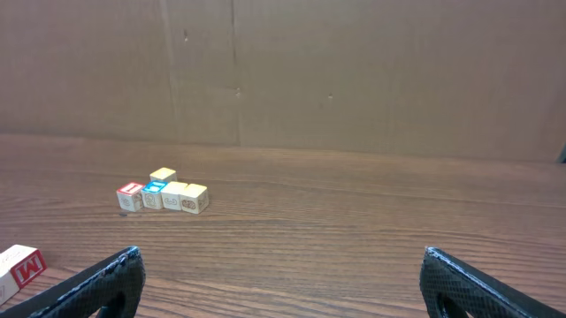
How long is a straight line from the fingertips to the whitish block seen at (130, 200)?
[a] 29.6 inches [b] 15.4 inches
[b] 15.4 inches

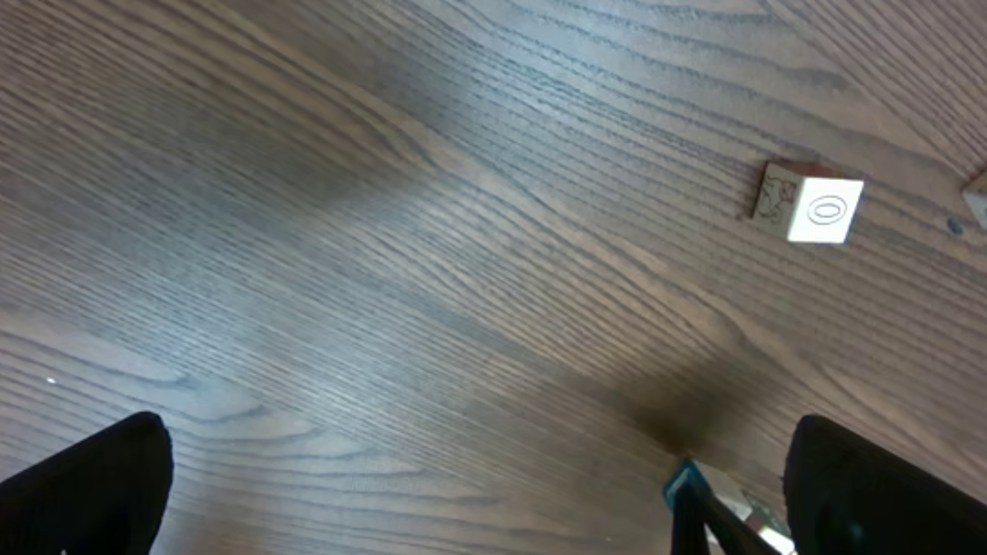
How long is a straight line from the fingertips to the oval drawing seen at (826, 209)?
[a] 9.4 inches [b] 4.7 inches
[a] 9.4 inches

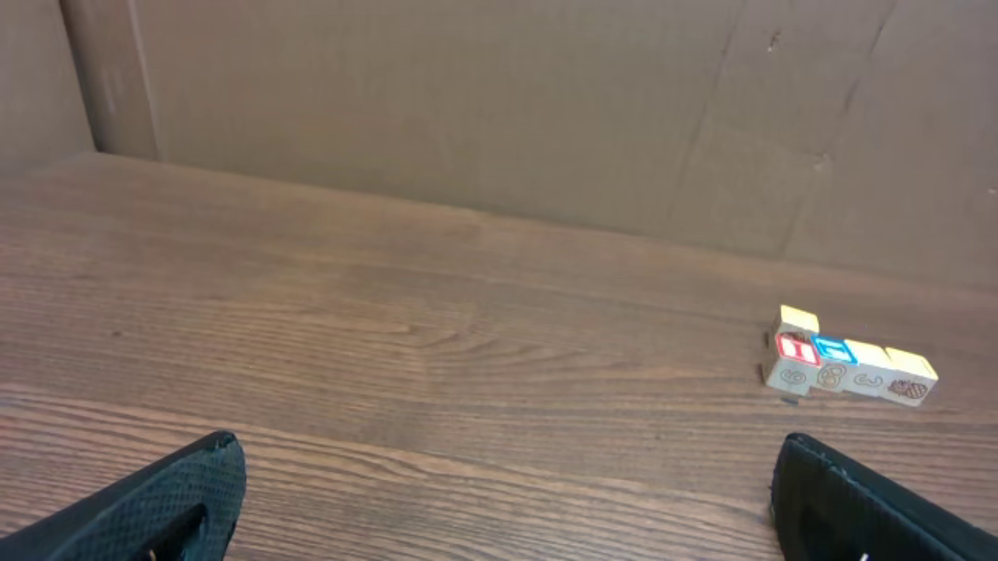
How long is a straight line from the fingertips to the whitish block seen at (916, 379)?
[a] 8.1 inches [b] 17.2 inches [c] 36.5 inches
[b] 17.2 inches

